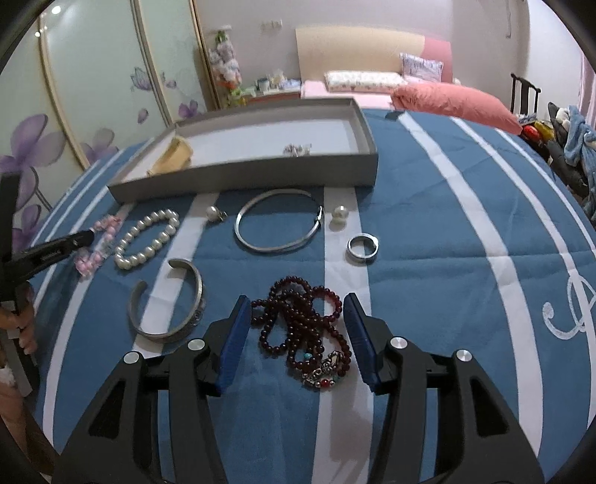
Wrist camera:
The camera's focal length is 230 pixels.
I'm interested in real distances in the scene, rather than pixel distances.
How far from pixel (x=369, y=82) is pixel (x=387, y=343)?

About 184.6cm

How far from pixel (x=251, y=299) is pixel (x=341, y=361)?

About 6.7cm

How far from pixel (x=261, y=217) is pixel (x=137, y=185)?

About 16.7cm

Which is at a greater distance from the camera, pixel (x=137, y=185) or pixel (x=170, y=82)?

Pixel (x=170, y=82)

